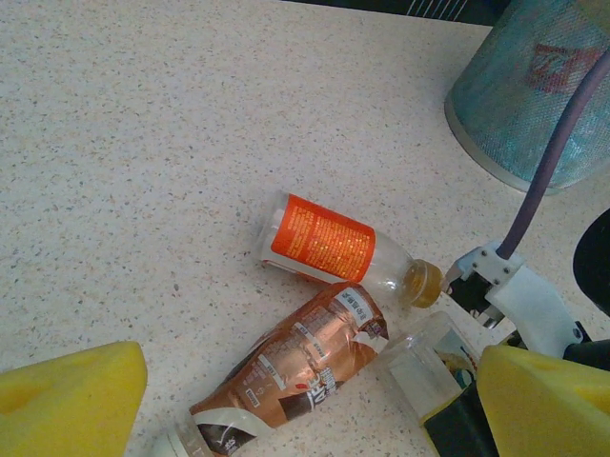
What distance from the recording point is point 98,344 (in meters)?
0.248

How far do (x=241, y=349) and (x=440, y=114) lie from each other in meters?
0.416

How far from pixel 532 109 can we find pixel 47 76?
0.492 m

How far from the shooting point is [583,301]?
41.0 cm

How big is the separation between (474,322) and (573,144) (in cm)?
23.4

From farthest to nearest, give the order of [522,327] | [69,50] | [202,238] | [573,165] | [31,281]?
[573,165] > [69,50] > [202,238] > [31,281] > [522,327]

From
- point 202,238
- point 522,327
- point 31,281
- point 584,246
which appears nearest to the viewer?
point 584,246

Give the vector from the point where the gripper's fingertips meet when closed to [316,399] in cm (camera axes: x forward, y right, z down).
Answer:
(13.4, 0.6, 7.1)

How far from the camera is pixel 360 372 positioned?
29.3 cm

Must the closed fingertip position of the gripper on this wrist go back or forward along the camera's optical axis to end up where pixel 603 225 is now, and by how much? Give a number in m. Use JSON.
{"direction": "forward", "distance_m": 0.059}

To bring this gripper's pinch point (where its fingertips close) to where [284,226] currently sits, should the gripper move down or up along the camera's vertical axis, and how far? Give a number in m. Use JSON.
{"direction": "up", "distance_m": 0.036}

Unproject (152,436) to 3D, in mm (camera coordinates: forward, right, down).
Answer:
(231, -96, 131)

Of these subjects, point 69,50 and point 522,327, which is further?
point 69,50

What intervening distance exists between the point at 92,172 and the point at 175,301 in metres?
0.134

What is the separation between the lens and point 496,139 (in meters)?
0.446

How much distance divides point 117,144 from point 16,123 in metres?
0.080

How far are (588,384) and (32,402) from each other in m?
0.100

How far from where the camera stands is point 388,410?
0.284 metres

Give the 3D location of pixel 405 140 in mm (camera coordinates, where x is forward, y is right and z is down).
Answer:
(458, 124, -108)

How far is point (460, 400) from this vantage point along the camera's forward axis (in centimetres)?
20.4

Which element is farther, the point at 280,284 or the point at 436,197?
the point at 436,197

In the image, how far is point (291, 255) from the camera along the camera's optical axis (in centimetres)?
27.4

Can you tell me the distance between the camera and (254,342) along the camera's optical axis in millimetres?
279

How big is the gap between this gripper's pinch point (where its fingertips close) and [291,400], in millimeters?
146

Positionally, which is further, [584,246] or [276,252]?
[276,252]

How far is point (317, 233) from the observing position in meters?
0.273

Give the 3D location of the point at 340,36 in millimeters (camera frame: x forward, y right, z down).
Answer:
(536, 52, -278)
